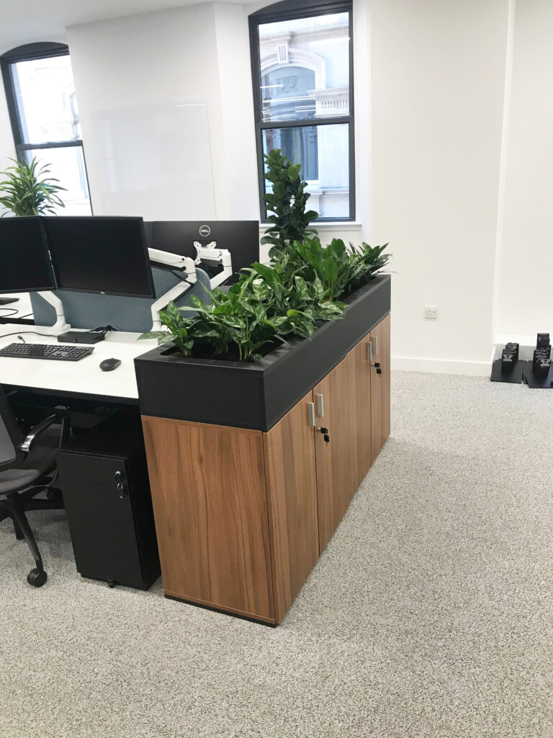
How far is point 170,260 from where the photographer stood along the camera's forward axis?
2518mm

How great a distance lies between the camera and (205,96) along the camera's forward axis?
4535 mm

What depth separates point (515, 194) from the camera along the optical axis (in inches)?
157

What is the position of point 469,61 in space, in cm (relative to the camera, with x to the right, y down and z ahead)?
(108, -172, 345)

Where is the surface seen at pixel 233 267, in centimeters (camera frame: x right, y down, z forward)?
(-20, -49, 294)

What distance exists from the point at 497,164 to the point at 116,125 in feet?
9.73

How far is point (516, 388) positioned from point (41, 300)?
106 inches

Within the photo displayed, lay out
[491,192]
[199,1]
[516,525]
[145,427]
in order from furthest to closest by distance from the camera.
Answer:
[199,1] → [491,192] → [516,525] → [145,427]

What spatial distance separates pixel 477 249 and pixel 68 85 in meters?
3.98

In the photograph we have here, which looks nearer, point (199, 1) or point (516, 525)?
point (516, 525)

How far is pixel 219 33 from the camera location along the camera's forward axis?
4387mm

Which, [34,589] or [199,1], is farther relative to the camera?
[199,1]

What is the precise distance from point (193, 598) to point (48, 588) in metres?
0.53

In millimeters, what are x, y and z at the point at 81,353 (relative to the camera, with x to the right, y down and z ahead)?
(-771, -61, 2436)

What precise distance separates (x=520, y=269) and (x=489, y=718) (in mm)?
3182

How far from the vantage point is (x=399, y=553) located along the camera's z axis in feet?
7.33

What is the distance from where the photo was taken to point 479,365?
12.9 feet

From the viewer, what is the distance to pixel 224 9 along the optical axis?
4.39m

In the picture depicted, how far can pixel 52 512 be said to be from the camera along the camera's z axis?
2607 millimetres

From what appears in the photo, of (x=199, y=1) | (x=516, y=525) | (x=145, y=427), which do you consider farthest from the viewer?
(x=199, y=1)

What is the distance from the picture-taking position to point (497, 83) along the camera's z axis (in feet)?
11.3

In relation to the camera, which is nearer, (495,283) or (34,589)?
(34,589)

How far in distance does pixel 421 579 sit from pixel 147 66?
4.20 meters
